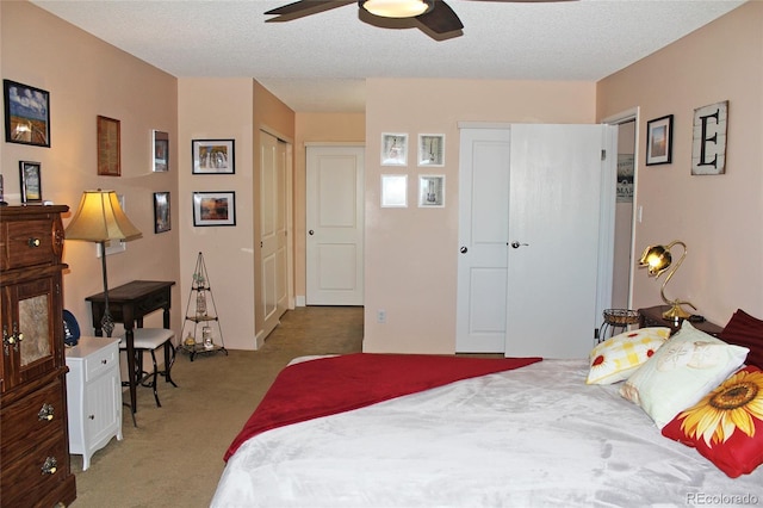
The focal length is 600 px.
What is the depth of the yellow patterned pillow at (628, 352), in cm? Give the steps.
Opposite edges: (587, 373), (670, 335)
Physical size ≈ 40.5 cm
Size in pixels = sqrt((670 - 587)^2 + (373 - 335)^2) = 91 px
Distance from the camera = focal length * physical size / size in pixels = 600 * 40.5 / 91 = 267.0 cm
